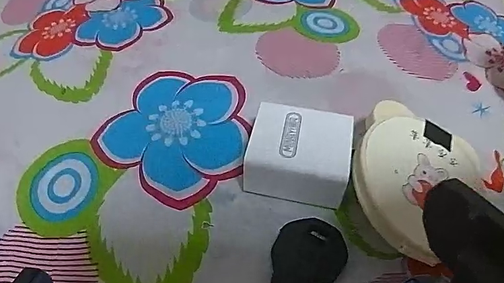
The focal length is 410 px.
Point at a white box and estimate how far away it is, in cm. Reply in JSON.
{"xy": [299, 156], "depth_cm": 17.4}
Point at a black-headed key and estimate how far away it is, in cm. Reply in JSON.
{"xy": [297, 278], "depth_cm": 15.9}
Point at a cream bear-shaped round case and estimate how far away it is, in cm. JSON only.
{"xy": [410, 178], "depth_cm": 16.8}
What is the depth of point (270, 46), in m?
0.262
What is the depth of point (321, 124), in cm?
18.5
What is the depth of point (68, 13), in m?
0.305
